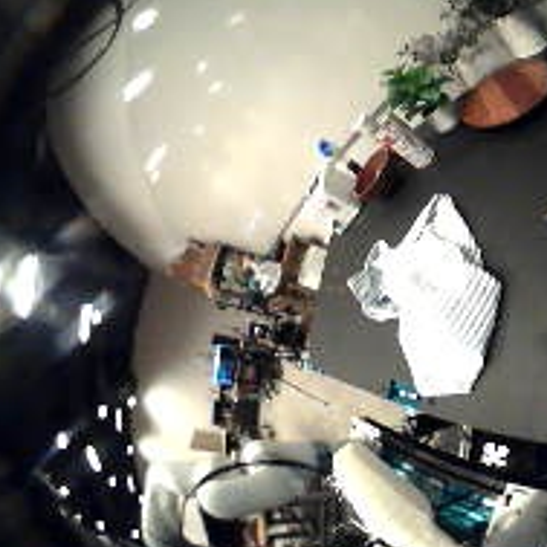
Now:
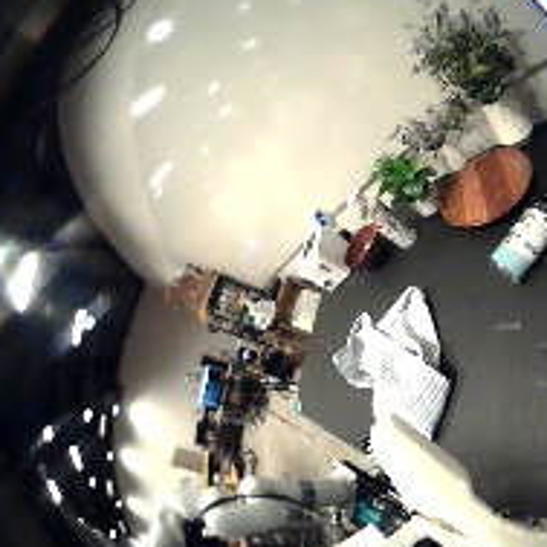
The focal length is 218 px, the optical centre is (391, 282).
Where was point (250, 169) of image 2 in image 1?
[246, 115]
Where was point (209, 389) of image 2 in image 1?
[222, 367]
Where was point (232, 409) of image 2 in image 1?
[247, 385]
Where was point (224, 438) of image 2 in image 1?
[240, 415]
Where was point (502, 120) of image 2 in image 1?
[516, 33]
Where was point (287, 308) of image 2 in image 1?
[294, 268]
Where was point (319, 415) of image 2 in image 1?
[337, 368]
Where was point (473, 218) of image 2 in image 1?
[499, 118]
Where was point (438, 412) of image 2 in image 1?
[489, 325]
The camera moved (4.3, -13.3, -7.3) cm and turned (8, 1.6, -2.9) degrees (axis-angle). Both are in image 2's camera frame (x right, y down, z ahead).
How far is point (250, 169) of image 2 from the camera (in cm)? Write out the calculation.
Match in image 1: (246, 115)
Lens distortion: too large to triangulate
Estimated depth ≈ 86.3 cm
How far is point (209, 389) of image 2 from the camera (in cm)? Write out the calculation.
Match in image 1: (222, 367)
Lens distortion: too large to triangulate
Estimated depth ≈ 339.9 cm
